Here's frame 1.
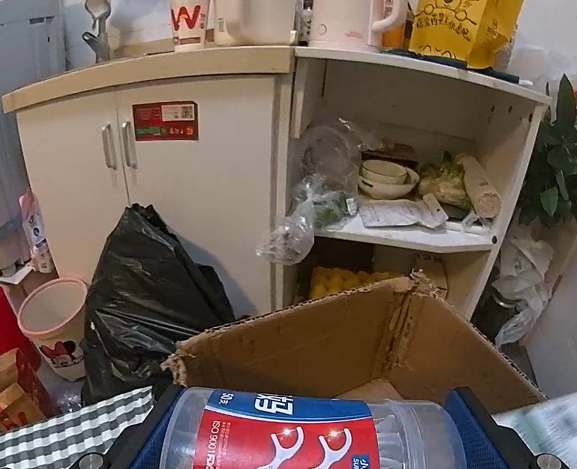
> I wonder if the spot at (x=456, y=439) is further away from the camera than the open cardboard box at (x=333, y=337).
No.
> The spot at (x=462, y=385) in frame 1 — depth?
The spot at (x=462, y=385) in frame 1 is at a depth of 0.27 metres.
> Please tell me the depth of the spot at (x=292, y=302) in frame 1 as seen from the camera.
The range from the camera to the spot at (x=292, y=302) in frame 1 is 0.97 metres.
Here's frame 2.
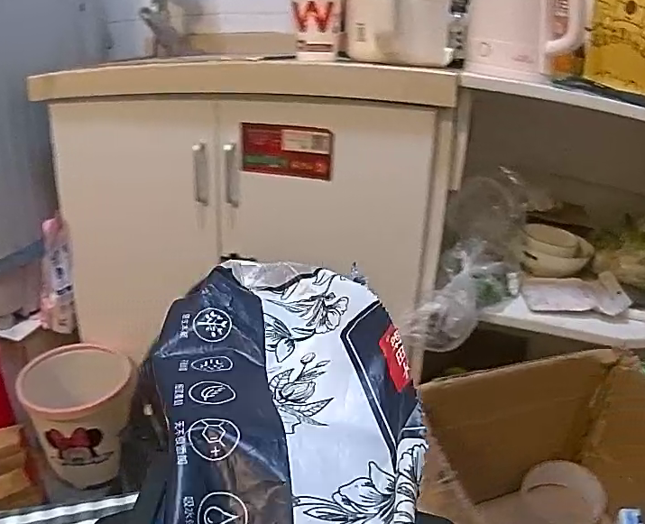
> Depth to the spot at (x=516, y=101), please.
Judging by eye, the spot at (x=516, y=101) is 1.08 metres from the camera.
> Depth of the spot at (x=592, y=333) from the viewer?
The spot at (x=592, y=333) appears at a camera distance of 0.82 metres.
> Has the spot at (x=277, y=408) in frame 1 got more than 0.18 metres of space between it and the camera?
No.
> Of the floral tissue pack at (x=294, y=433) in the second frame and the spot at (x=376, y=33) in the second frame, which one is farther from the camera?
Checking the spot at (x=376, y=33) in the second frame against the floral tissue pack at (x=294, y=433) in the second frame, the farther from the camera turns out to be the spot at (x=376, y=33) in the second frame.
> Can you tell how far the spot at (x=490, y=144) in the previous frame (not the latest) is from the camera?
The camera is separated from the spot at (x=490, y=144) in the previous frame (not the latest) by 0.79 metres.
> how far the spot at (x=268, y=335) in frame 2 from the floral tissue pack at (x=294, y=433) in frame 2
From the spot at (x=268, y=335) in frame 2 to the floral tissue pack at (x=294, y=433) in frame 2 it is 0.03 metres.
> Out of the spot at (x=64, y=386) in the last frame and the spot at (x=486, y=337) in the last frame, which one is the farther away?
Comparing how far the spot at (x=64, y=386) in the last frame and the spot at (x=486, y=337) in the last frame are from the camera, the farther is the spot at (x=486, y=337) in the last frame.
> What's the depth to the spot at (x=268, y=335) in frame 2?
The spot at (x=268, y=335) in frame 2 has a depth from the camera of 0.13 metres.
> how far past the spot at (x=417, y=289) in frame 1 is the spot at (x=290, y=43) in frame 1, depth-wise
The spot at (x=290, y=43) in frame 1 is farther from the camera than the spot at (x=417, y=289) in frame 1 by 0.34 metres.
